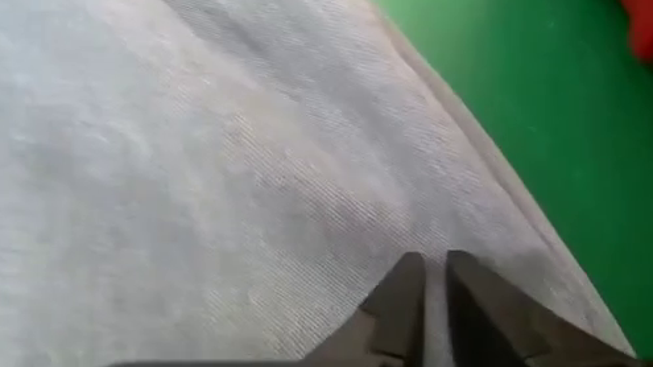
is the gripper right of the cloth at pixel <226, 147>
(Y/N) Y.
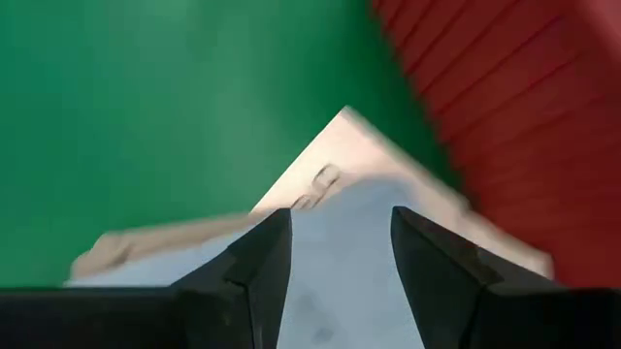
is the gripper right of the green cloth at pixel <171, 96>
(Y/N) Y.
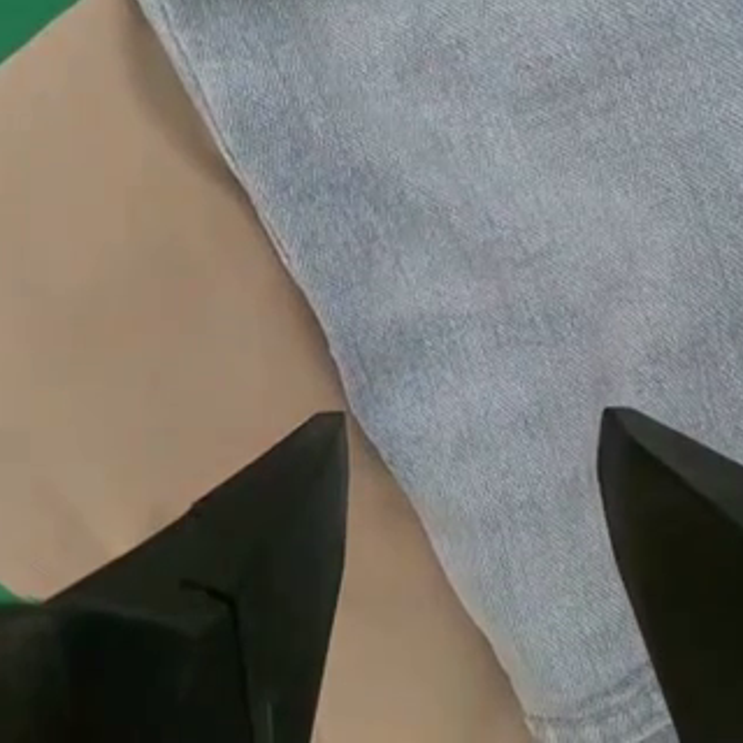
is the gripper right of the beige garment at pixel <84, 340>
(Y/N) Y.
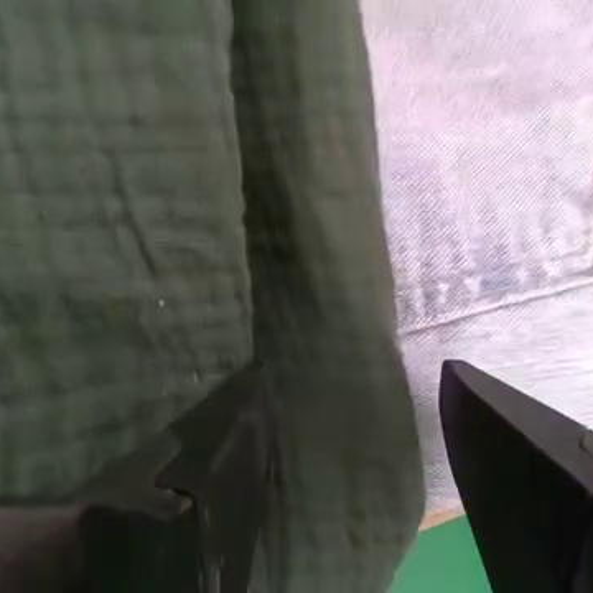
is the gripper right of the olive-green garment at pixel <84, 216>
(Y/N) Y.
